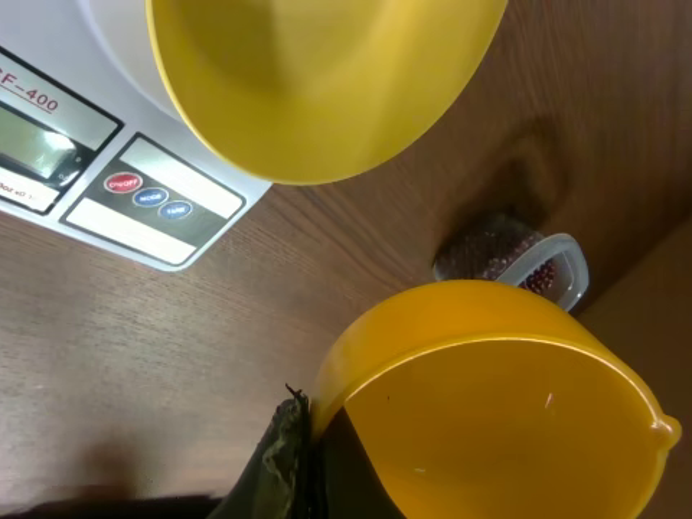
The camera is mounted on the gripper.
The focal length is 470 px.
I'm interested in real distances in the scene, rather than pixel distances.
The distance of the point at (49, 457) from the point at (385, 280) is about 28.6 cm.
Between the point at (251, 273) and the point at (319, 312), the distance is 8.9 cm.
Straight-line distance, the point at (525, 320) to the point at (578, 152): 41.3 cm.
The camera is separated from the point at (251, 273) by 30.7 cm.
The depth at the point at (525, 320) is 8.8 cm.
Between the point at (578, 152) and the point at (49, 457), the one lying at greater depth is the point at (578, 152).
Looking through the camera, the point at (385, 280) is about 40.1 cm away.
